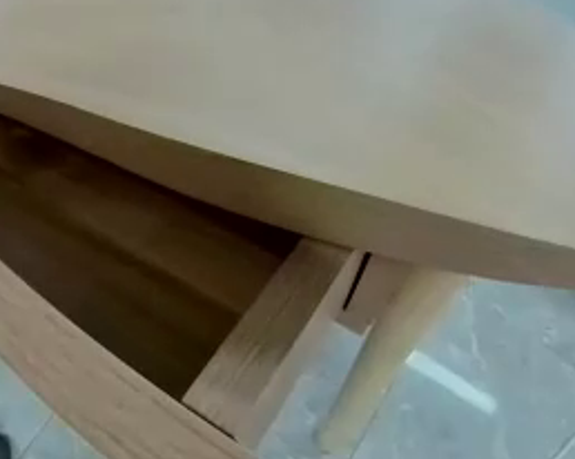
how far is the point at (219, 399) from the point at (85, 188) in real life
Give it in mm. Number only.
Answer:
156
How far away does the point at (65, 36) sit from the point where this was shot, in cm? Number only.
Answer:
10.8
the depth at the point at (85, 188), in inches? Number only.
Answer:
7.1
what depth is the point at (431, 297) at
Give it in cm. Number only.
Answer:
15.2
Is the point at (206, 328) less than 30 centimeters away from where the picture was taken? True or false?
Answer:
True.
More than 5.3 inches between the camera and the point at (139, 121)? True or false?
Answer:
False.
